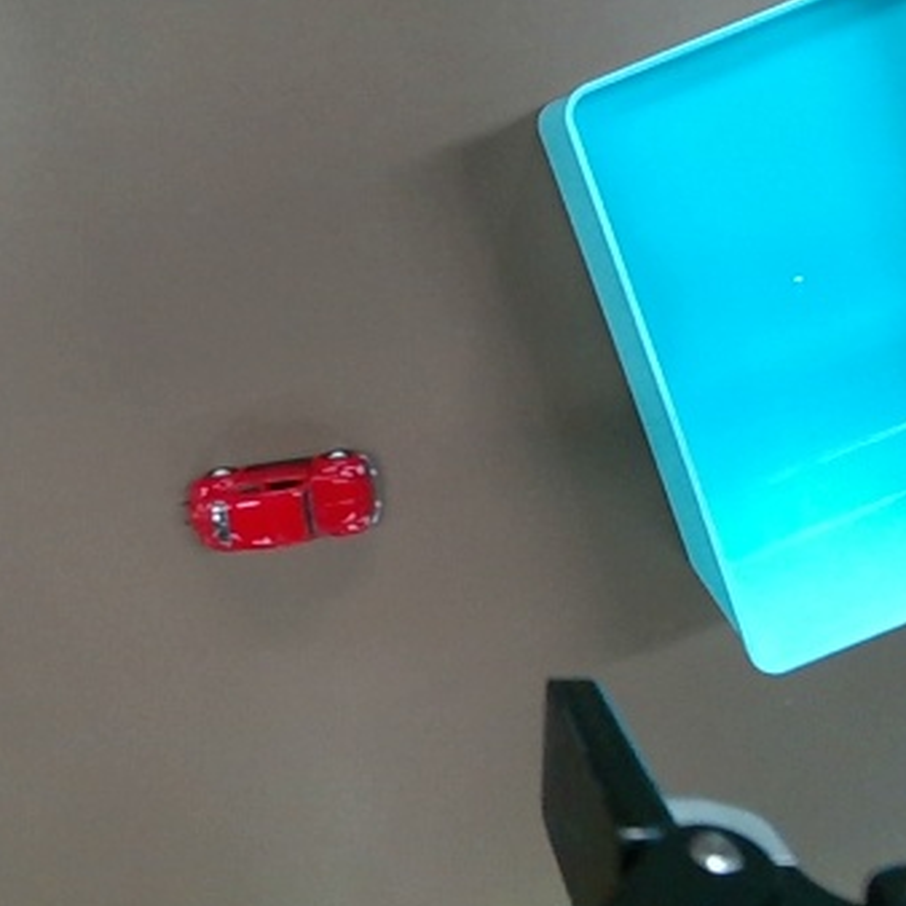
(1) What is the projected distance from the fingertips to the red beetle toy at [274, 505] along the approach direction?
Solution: 32.4 cm
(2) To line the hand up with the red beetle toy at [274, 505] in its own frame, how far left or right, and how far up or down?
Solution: 0.8 cm to the left and 6.5 cm down
